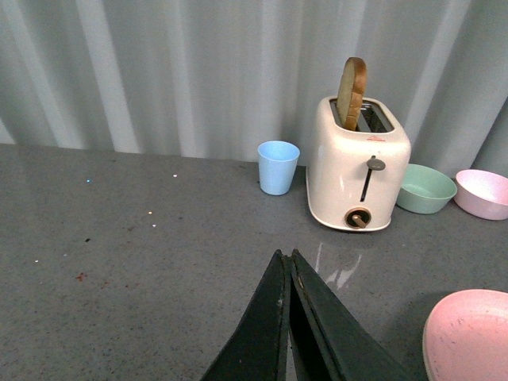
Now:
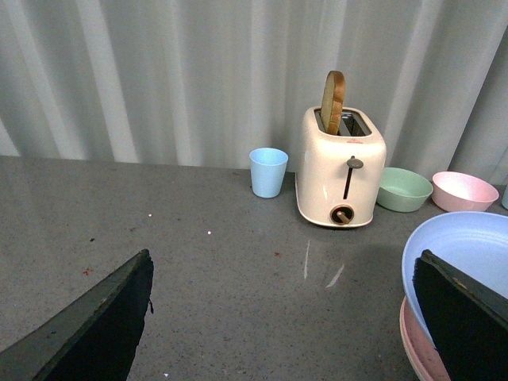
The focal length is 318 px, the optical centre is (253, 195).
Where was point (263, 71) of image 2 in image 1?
[274, 57]
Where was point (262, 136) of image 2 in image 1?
[271, 127]
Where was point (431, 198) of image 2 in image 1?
[454, 198]
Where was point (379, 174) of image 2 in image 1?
[400, 175]
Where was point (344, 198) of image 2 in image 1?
[361, 201]
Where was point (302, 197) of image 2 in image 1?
[314, 196]
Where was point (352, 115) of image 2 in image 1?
[370, 106]
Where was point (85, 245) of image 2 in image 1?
[79, 246]
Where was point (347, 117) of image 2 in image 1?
[365, 108]
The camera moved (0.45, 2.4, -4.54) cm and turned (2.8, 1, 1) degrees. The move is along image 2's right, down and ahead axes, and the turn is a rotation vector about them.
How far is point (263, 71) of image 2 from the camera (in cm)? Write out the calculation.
In image 1: (274, 57)
Lens distortion: small
Without the rotation = (274, 57) rotated by (-2.8, -1, -1) degrees = (266, 75)
Parallax in y = 75 − 71 = 4 px, too small to triangulate
Estimated depth ≈ 64.9 cm
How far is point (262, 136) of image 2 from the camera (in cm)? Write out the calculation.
In image 1: (271, 127)
Lens distortion: small
Without the rotation = (271, 127) rotated by (-2.8, -1, -1) degrees = (264, 143)
Parallax in y = 143 − 136 = 7 px, too small to triangulate
Estimated depth ≈ 72.9 cm
